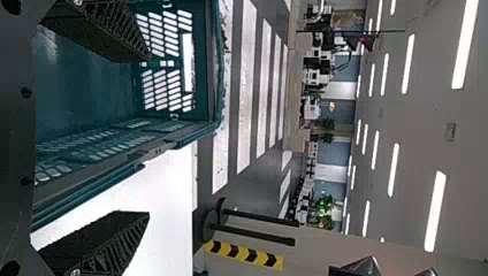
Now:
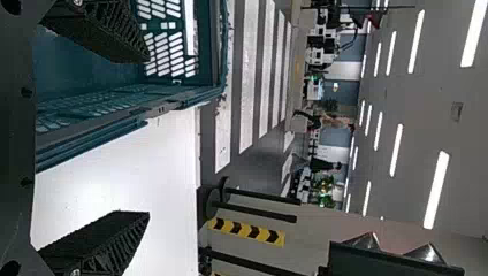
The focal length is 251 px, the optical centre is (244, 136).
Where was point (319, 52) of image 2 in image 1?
[315, 73]
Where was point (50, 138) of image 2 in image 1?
[50, 189]
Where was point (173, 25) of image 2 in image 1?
[171, 63]
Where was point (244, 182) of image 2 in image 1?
[242, 203]
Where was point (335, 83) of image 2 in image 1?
[331, 102]
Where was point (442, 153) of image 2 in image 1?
[439, 173]
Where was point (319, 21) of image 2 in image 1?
[314, 43]
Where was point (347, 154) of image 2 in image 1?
[345, 173]
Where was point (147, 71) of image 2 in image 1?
[146, 105]
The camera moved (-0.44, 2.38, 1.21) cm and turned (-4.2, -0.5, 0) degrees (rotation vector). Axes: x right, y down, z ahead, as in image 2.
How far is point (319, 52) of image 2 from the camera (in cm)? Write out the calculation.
In image 1: (315, 73)
Lens distortion: small
Corrected for the turn = (315, 73) rotated by (4.2, 0.5, 0) degrees = (319, 53)
Shift in y = 53 - 52 = 1 px, too small to triangulate
Estimated depth ≈ 846.7 cm
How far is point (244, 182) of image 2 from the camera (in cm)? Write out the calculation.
In image 1: (242, 203)
Lens distortion: small
Corrected for the turn = (242, 203) rotated by (4.2, 0.5, 0) degrees = (244, 184)
Shift in y = 184 - 182 = 2 px, too small to triangulate
Estimated depth ≈ 371.3 cm
